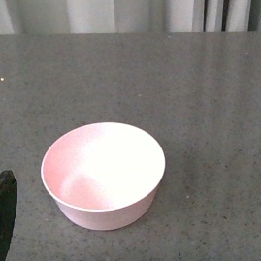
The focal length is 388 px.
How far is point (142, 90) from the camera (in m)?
0.575
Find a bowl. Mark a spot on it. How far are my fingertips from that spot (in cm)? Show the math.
Where the fingertips would meet: at (175, 181), depth ~ 10.0 cm
Bowl: at (103, 174), depth ~ 42.7 cm
Ahead = object depth - fingertip depth = 42.7 - 10.0 = 32.7 cm
Right of the fingertips ~ -5.4 cm
Down from the fingertips ~ 6.5 cm
Distance = sqrt(ahead**2 + right**2 + down**2) = sqrt(32.7**2 + (-5.4)**2 + 6.5**2) = 33.8 cm
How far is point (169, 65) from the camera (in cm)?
64.4
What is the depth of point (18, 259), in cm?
33.8
